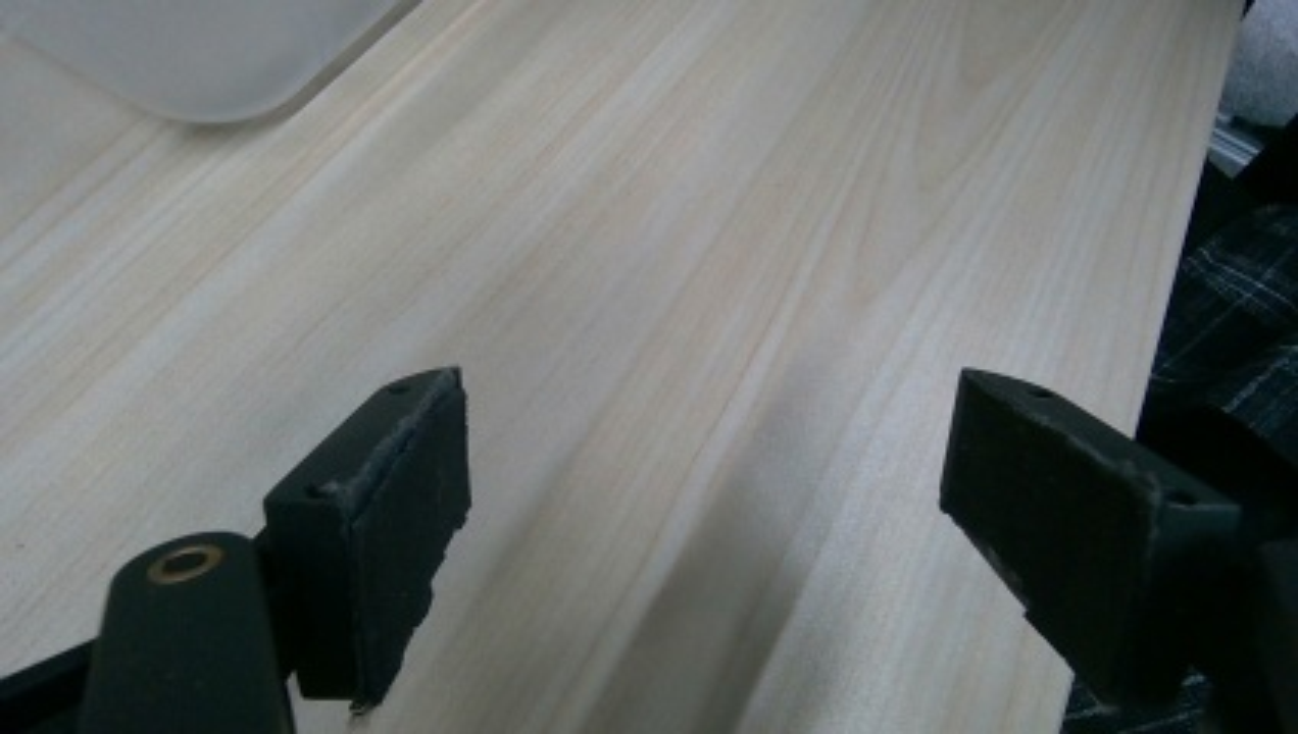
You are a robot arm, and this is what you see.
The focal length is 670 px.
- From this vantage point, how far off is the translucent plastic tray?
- 0.151 m.
